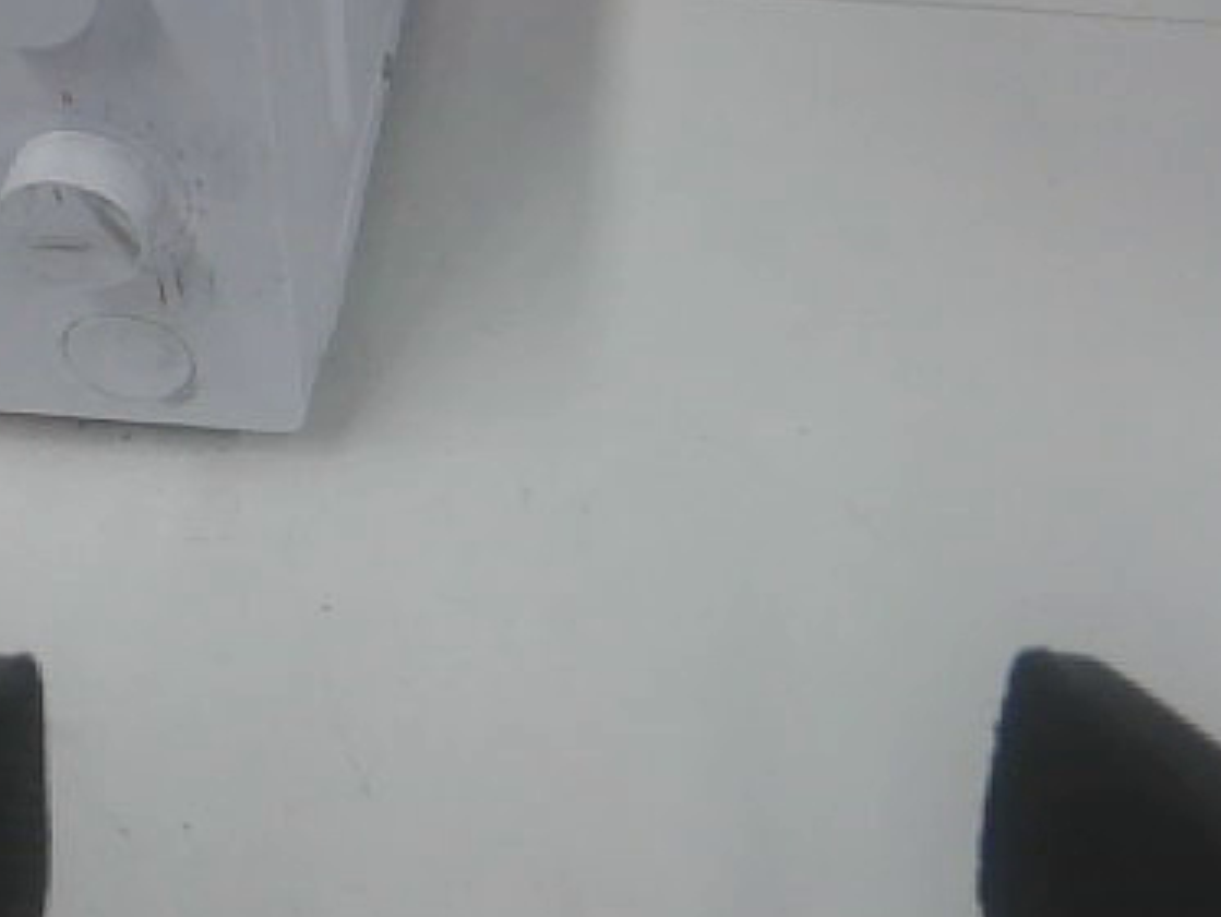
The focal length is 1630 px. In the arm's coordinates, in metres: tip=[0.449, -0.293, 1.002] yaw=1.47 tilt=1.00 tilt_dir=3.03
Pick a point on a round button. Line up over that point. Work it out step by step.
Round button: pixel (126, 358)
Spot straight below the gripper: below the image
Offset right in the image ≈ -0.096 m
Offset up in the image ≈ 0.216 m
Image right, in the arm's axes = (cos(yaw), sin(yaw)) = (cos(1.47), sin(1.47)) = (0.101, 0.995)
Image up, in the arm's axes = (-sin(yaw), cos(yaw)) = (-0.995, 0.101)
Move = offset right × image right + offset up × image up = -0.096 × (0.101, 0.995) + 0.216 × (-0.995, 0.101) = (-0.225, -0.074) m
Goal = tip + move = (0.449, -0.293) + (-0.225, -0.074) = (0.224, -0.367) m
Distance to move = √((-0.225)² + (-0.074)²) = 0.237 m
Lined up before moving (within 0.02 m)? 0.237 ≥ 0.02, so no
